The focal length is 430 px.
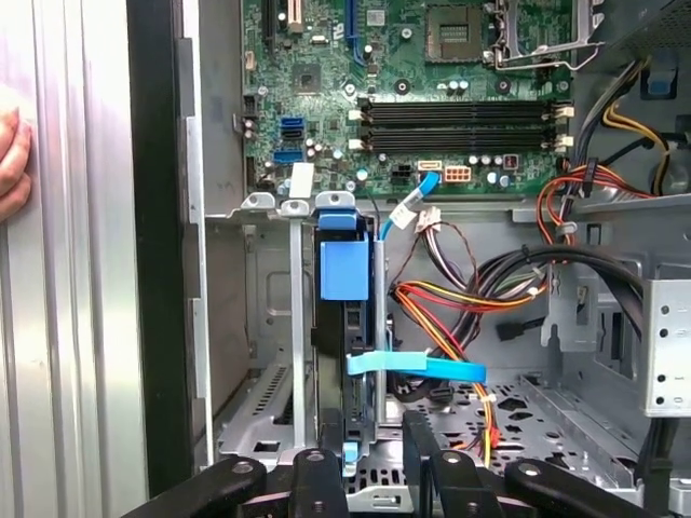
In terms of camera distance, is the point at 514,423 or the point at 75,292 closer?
the point at 514,423

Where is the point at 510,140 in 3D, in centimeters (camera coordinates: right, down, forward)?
(12.1, -9.1, 31.2)

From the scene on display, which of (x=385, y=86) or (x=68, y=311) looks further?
(x=68, y=311)

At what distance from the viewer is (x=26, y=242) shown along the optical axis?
355mm

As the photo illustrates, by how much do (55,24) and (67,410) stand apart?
1.049 ft

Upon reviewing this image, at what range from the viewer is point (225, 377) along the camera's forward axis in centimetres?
26.5

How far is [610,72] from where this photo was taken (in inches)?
12.59

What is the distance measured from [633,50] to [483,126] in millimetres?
104

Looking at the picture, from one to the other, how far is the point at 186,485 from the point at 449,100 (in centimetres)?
29.9

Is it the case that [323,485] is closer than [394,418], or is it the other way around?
[323,485]

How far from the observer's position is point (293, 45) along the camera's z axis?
319mm

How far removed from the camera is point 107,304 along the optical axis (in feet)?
1.18

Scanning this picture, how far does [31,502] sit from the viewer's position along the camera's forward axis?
37.2 centimetres

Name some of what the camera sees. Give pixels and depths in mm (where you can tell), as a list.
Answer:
- light-blue flat cable (416, 368)
- disk (333, 357): 196 mm

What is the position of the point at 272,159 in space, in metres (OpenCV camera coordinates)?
(-0.055, -0.080, 0.323)

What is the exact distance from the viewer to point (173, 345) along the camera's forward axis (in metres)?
0.18

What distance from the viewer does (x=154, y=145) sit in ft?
0.56

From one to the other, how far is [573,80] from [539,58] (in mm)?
38
